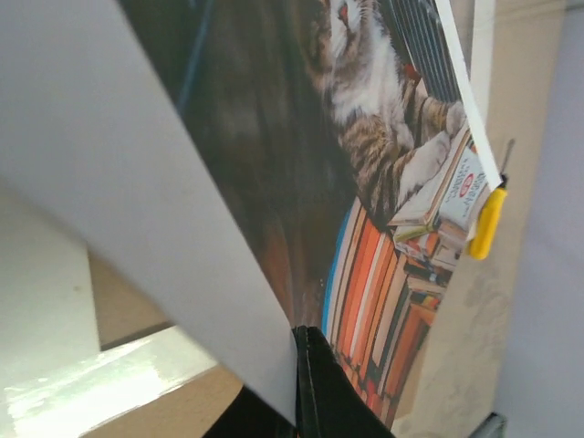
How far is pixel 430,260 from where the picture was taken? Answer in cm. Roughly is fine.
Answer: The depth is 30 centimetres.
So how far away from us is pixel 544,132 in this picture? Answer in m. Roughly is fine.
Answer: Roughly 0.60 metres from the viewpoint.
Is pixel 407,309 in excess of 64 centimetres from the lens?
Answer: no
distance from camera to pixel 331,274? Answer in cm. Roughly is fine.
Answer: Around 20 centimetres.
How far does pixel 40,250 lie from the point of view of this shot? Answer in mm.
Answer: It's about 104 millimetres away.
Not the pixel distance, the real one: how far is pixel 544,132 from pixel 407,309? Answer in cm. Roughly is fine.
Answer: Straight line: 51 centimetres.
